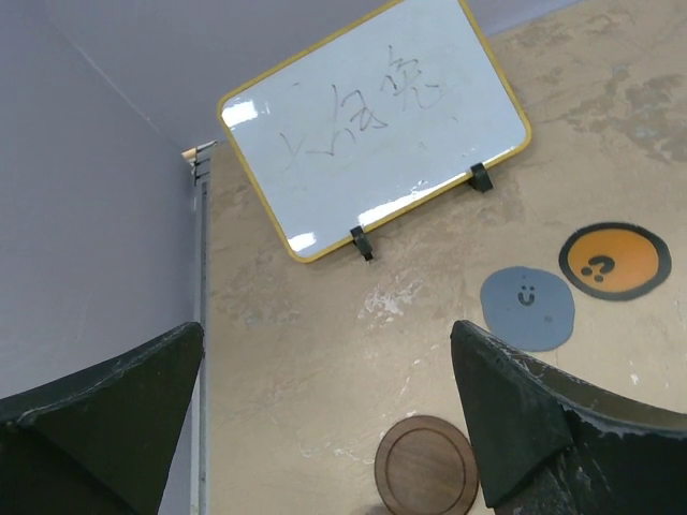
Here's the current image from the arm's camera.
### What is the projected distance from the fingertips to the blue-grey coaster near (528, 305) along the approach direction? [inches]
Close to 6.1 inches.

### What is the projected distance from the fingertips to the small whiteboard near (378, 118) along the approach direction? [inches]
Close to 13.6 inches.

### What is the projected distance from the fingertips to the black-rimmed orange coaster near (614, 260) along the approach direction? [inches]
Close to 7.2 inches.

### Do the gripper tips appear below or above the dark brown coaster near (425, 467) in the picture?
In the picture, the gripper tips are above the dark brown coaster near (425, 467).

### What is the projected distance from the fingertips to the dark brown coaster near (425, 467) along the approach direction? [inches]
Close to 1.1 inches.

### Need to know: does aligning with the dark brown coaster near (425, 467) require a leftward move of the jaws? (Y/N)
N

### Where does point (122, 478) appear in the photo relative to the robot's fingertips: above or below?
Point (122, 478) appears below the robot's fingertips in the photo.

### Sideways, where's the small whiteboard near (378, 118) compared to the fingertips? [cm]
Looks like 4.3 centimetres right.

